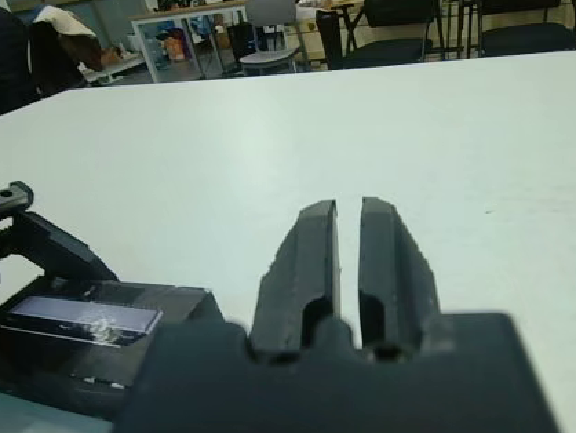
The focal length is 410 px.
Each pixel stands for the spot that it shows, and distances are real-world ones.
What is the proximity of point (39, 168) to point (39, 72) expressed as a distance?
6.426ft

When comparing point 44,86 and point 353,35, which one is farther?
point 353,35

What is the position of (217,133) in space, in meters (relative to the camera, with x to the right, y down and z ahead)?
(-0.077, -0.092, 0.471)

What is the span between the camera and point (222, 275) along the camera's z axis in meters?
0.25

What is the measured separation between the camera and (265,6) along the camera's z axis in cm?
263.1

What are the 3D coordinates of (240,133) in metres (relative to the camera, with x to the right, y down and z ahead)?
(-0.050, -0.090, 0.456)

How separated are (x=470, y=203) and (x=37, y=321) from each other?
0.24m

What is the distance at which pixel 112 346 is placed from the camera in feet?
0.58

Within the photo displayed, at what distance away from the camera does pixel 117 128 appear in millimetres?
564

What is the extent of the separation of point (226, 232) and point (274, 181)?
7.2 cm

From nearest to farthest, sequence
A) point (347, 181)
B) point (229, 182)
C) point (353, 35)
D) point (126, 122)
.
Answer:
1. point (347, 181)
2. point (229, 182)
3. point (126, 122)
4. point (353, 35)

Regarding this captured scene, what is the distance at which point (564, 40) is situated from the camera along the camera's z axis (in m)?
1.78

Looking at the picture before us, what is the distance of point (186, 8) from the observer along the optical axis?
11.001 ft

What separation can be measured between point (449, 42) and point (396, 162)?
2364 mm

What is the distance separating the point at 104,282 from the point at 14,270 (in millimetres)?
132

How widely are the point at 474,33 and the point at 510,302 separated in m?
2.47

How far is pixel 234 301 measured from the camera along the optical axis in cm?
22.4

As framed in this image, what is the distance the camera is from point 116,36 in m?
4.86

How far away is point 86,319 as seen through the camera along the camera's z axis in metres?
0.19

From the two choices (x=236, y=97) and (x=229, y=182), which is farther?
(x=236, y=97)

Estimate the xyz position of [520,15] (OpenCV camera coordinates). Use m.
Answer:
(1.247, -1.086, 2.076)

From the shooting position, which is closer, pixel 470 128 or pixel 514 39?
pixel 470 128

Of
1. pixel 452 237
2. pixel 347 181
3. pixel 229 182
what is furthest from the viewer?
pixel 229 182
